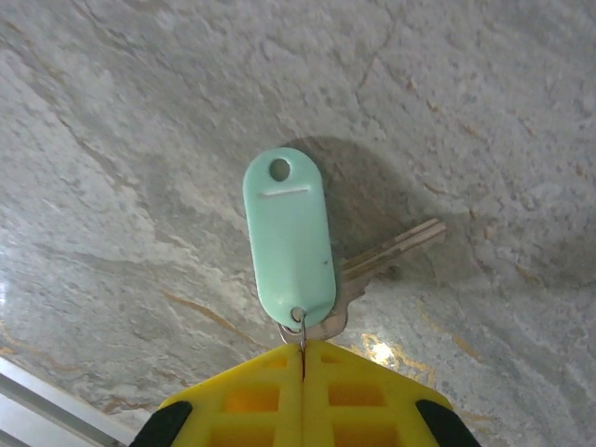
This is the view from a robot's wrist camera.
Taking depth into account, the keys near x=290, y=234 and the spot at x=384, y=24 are 2.2 inches apart.
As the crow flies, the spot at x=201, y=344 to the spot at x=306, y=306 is 1.9 inches.
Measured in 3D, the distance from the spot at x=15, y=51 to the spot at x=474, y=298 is 5.8 inches.
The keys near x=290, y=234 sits 3.6 inches from the camera.
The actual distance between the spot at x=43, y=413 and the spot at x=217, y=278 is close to 4.1 inches.
